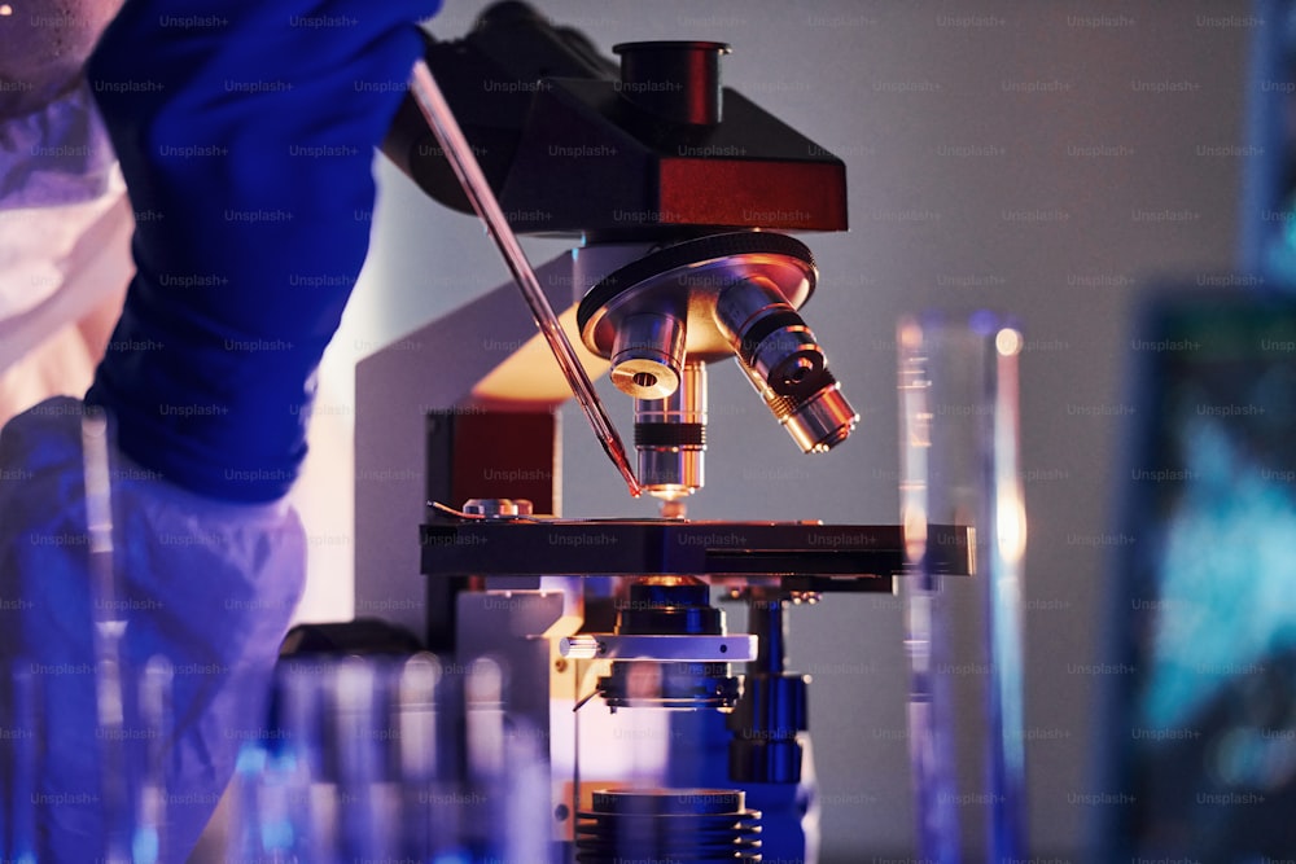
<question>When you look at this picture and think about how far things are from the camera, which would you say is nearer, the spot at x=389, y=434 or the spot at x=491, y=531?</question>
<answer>spot at x=491, y=531</answer>
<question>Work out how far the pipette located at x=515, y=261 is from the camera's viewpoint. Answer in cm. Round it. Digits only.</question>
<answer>61</answer>
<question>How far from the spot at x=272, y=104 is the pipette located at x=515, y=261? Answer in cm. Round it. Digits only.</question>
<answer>9</answer>
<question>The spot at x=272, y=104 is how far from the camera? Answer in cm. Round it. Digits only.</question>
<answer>64</answer>
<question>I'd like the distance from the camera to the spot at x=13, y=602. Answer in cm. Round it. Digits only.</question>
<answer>70</answer>
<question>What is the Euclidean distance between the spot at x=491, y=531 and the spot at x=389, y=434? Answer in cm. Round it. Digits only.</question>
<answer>12</answer>
